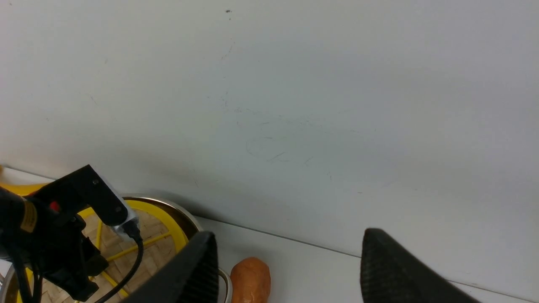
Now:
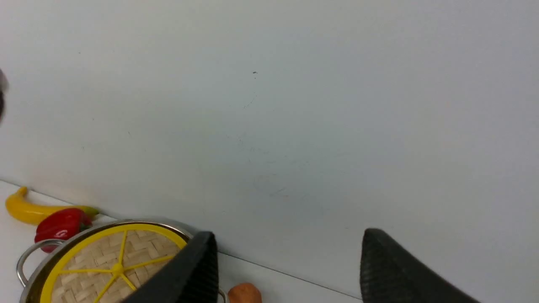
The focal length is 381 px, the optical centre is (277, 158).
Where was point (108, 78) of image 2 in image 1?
[52, 33]
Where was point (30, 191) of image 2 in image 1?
[5, 168]
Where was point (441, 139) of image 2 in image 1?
[484, 85]
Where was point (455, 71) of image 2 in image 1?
out of view
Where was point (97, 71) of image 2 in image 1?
[37, 26]
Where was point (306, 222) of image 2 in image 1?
[313, 189]
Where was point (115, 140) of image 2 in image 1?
[79, 107]
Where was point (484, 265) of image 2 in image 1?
[526, 228]
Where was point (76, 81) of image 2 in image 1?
[17, 40]
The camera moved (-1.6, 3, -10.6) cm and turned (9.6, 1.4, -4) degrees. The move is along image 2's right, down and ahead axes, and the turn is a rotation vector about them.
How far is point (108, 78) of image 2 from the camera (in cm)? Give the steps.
Match in image 1: (52, 33)
Lens distortion: small
Without the rotation = (52, 33) rotated by (-9.6, -1.4, 4) degrees = (56, 84)
Shift in x = 56 - 108 = -52 px
Pixels from centre = 56 - 277 = -221 px
Depth = (focal length · move right - pixels from centre · move ahead) / shift = (381 · (-1.6) - (-221) · (-10.6)) / (-52) = (-609.6 - 2342.6) / (-52) = -2952.2 / (-52) = 56.8 cm
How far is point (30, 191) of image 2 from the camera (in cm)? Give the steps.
Match in image 1: (5, 168)
Lens distortion: small
Without the rotation = (5, 168) rotated by (-9.6, -1.4, 4) degrees = (-16, 213)
Shift in x = -16 - 30 = -46 px
Pixels from centre = -16 - 277 = -293 px
Depth = (focal length · move right - pixels from centre · move ahead) / shift = (381 · (-1.6) - (-293) · (-10.6)) / (-46) = (-609.6 - 3105.8) / (-46) = -3715.4 / (-46) = 80.8 cm
